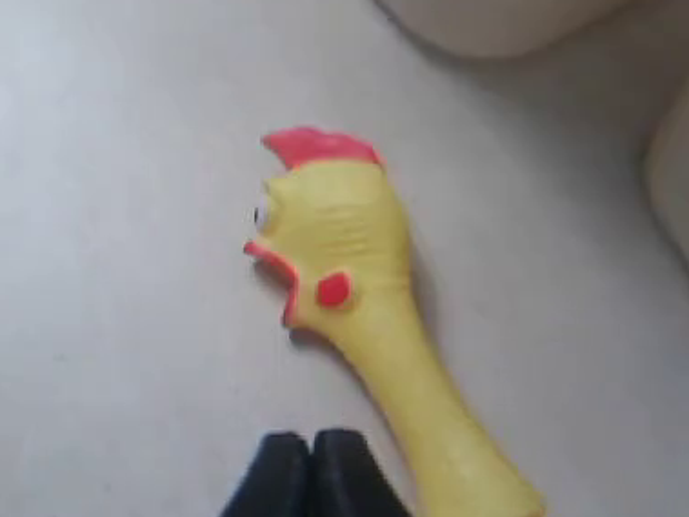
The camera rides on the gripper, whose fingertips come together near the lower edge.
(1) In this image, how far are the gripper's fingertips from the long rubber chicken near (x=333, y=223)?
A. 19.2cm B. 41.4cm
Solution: A
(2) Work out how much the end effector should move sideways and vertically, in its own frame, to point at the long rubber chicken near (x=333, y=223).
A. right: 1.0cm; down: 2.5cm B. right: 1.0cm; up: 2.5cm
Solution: A
